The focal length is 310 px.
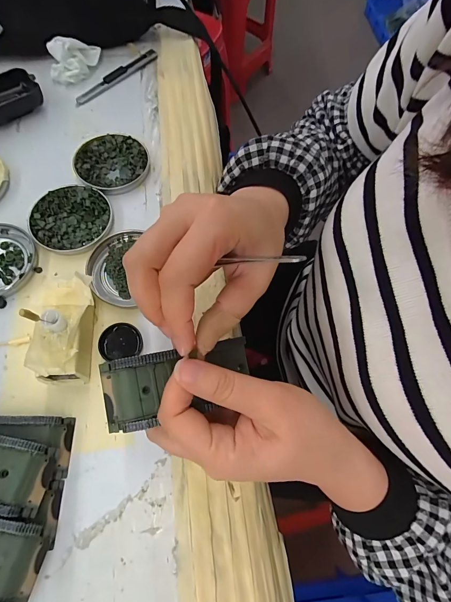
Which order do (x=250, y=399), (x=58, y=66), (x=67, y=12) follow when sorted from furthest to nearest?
(x=67, y=12)
(x=58, y=66)
(x=250, y=399)

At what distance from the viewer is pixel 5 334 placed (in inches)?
9.93

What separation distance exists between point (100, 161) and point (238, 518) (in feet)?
1.19

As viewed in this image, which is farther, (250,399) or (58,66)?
(58,66)

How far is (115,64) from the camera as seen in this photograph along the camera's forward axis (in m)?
0.42

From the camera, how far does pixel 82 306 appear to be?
0.772 ft

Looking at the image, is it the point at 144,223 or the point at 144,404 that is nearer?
the point at 144,404

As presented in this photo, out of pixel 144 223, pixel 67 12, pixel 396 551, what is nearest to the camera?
pixel 396 551

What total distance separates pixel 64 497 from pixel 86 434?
4.4cm

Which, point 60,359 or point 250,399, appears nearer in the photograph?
point 250,399

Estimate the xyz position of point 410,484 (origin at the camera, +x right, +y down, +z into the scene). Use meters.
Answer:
(0.123, 0.125, 0.205)

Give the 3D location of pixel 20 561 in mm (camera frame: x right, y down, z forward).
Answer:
(-128, 163, 171)

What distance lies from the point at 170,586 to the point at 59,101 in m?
0.50

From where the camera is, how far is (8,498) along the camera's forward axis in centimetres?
18.0

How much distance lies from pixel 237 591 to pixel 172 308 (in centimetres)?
19.4

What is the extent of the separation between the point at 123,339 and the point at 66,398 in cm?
6.5

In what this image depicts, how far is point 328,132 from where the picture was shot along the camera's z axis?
31.6 cm

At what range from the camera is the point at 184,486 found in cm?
21.7

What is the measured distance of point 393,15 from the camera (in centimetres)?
199.8

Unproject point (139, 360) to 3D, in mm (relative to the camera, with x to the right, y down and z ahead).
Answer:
(-53, 37, 179)

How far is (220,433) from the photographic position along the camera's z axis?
0.546 feet

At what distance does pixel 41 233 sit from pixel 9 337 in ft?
0.34

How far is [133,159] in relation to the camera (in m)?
0.34
